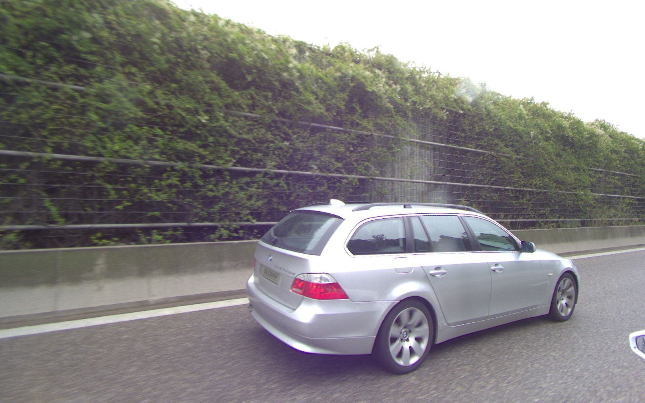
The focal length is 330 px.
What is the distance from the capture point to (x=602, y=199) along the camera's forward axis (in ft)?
47.6

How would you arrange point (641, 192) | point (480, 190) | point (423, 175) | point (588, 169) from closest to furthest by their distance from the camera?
point (423, 175) < point (480, 190) < point (588, 169) < point (641, 192)

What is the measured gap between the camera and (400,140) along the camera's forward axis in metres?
8.50

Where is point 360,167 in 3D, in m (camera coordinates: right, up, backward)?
(0.82, 0.79, -7.55)

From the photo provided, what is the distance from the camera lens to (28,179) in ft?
15.7

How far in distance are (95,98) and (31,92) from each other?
0.75m

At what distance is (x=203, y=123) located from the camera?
234 inches

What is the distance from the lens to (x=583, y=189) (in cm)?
1305

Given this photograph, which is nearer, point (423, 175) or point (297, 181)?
point (297, 181)

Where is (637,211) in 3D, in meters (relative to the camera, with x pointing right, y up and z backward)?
(14.09, -0.33, -14.94)

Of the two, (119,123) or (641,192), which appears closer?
(119,123)

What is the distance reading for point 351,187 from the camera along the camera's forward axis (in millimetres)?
7666

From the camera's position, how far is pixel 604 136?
14.0 metres

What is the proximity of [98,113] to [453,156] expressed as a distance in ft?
28.3

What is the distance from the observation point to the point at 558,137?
12102 mm

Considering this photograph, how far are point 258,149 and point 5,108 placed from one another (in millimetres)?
3665

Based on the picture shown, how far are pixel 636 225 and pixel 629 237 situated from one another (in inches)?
57.3

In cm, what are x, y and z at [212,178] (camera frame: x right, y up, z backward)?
(-203, 45, -599)

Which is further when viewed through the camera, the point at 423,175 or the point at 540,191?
the point at 540,191

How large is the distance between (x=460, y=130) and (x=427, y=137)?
125cm

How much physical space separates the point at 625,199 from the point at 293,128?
17566 millimetres

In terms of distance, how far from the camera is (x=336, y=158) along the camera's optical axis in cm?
740

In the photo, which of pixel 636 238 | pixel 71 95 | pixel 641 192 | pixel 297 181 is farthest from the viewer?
pixel 641 192
